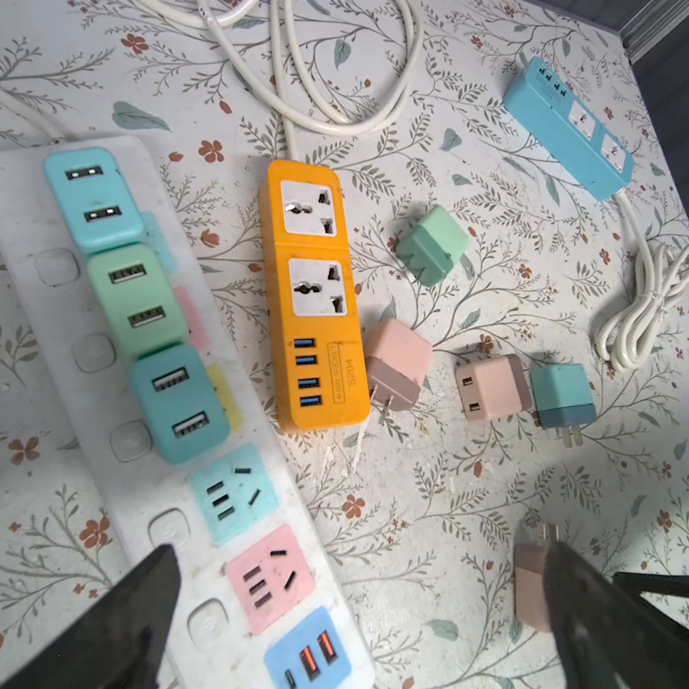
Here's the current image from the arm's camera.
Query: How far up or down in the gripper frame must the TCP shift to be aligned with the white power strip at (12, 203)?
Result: 62 mm up
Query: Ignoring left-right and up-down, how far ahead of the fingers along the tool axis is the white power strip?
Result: 126 mm
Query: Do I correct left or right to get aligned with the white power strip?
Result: left
